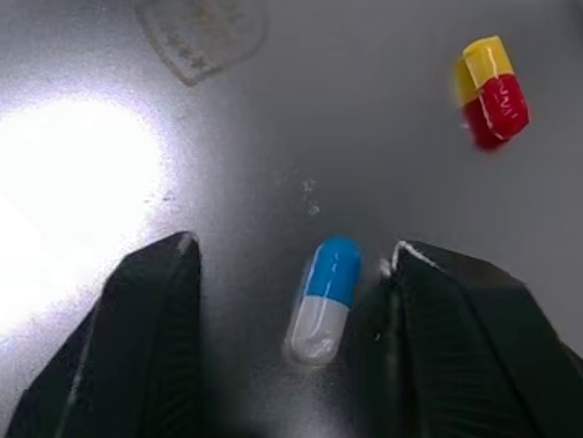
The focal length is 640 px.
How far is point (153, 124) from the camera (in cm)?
11.0
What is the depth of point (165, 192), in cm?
10.6
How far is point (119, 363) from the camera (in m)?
0.066
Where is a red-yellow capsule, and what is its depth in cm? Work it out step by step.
Position in the image: (486, 59)
Edges: (479, 39), (514, 134)
Size in pixels = sqrt((514 - 479)^2 + (134 - 39)^2) = 101 px
True size: about 1.9 cm
Distance = focal length * true size / size in pixels = 640 * 1.9 / 101 = 12.0 cm
